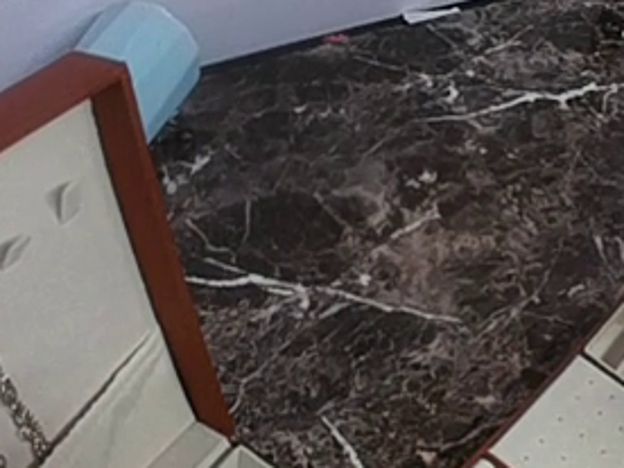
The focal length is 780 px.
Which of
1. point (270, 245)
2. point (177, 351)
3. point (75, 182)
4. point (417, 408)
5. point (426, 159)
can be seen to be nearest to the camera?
point (75, 182)

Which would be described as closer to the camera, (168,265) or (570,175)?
(168,265)

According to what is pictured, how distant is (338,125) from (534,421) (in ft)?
0.899

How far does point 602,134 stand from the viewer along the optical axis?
23.51 inches

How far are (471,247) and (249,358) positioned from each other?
6.57 inches

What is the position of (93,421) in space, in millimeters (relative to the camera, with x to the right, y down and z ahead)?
(-80, 68, 271)

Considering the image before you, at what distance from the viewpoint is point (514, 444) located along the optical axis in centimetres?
37.1

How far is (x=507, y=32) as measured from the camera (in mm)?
691

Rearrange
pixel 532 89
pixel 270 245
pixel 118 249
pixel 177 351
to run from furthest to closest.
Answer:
pixel 532 89 → pixel 270 245 → pixel 177 351 → pixel 118 249

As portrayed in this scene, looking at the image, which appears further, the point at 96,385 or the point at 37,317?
the point at 96,385

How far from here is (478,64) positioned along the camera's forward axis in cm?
64.6

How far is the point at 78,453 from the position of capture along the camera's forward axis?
0.267 metres

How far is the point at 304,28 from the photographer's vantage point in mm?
657

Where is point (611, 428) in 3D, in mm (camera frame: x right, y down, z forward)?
(154, 105, 379)

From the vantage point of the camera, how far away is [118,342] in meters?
0.278

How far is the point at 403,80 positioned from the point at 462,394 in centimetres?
29.2

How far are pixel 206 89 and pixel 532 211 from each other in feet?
0.844

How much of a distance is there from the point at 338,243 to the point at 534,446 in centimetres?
18.1

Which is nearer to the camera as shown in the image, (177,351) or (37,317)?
(37,317)

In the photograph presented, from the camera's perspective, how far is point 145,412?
299 mm

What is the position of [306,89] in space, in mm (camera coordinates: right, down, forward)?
(-5, -111, 594)

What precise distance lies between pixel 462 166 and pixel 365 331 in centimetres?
17.0

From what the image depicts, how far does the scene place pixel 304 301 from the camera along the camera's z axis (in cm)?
45.1
